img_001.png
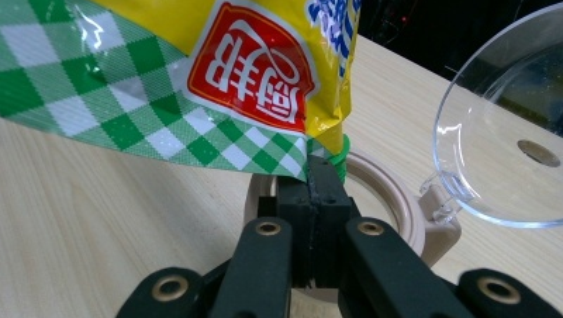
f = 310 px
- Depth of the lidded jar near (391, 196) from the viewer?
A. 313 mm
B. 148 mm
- B.
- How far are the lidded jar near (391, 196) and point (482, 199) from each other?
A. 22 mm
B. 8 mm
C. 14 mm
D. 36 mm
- D.
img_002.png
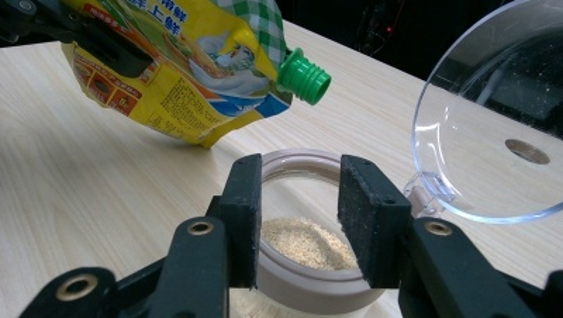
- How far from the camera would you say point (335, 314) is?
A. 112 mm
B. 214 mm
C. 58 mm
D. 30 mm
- A.
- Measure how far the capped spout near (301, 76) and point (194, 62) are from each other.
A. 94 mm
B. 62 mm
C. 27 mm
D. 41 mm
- B.
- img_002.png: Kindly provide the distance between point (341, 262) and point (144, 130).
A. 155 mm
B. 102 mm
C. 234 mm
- C.
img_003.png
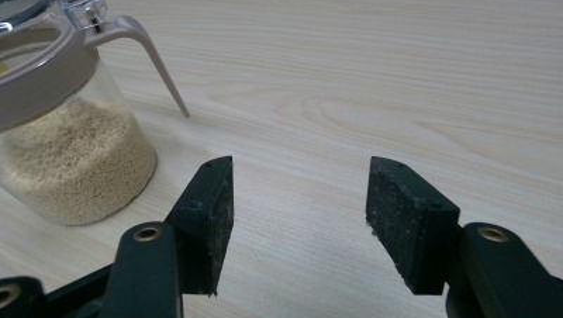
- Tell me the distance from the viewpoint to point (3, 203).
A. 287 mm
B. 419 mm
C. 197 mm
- C.
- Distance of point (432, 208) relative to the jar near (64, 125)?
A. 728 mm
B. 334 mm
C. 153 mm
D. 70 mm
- C.
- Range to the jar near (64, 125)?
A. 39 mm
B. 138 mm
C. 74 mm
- B.
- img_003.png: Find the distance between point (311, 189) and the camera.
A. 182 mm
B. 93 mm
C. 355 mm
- A.
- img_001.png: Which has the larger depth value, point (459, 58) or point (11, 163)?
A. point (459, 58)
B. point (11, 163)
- A.
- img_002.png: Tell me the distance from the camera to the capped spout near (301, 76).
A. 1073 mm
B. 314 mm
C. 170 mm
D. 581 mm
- C.
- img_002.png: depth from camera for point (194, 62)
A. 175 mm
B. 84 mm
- A.
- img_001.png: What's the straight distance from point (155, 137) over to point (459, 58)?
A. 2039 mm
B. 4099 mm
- A.
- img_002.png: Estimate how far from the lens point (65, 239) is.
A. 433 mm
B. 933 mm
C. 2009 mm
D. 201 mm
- D.
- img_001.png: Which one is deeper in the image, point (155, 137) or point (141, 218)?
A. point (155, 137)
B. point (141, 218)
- B.
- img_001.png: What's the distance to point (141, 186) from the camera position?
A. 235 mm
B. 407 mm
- A.
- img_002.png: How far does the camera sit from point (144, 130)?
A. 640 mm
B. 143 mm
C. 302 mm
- C.
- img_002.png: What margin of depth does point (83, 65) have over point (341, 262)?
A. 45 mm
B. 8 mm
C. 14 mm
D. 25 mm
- A.
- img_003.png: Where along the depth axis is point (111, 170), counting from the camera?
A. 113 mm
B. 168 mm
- B.
